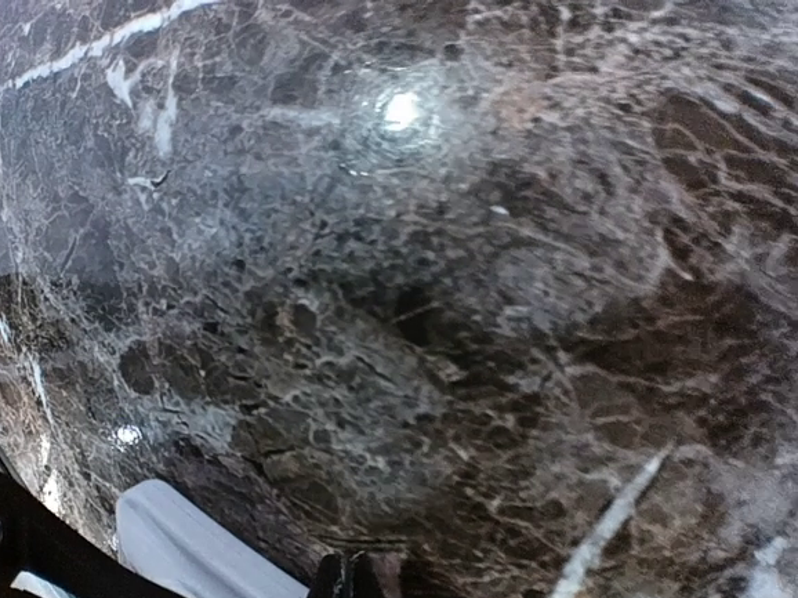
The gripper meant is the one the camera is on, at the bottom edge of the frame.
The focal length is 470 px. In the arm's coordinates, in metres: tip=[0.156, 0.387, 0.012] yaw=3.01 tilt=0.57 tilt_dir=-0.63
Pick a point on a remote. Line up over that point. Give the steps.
Remote: pixel (192, 551)
Going straight down, the gripper lands at: (353, 562)
Error right in the image: about -0.042 m
Error up in the image: about -0.007 m, after correcting for the viewing angle (in raw pixels, the point is above the landing spot)
Image right, in the arm's axes = (cos(yaw), sin(yaw)) = (cos(3.01), sin(3.01)) = (-0.991, 0.131)
Image up, in the arm's axes = (-sin(yaw), cos(yaw)) = (-0.131, -0.991)
Move = error right * image right + error up * image up = -0.042 * (-0.991, 0.131) + (-0.007) * (-0.131, -0.991) = (0.043, 0.001) m
Target = tip + move = (0.156, 0.387) + (0.043, 0.001) = (0.199, 0.388) m
Distance to move = sqrt(0.043^2 + 0.001^2) = 0.043 m
Lined up before moving (within 0.02 m)? 0.043 >= 0.02, so no
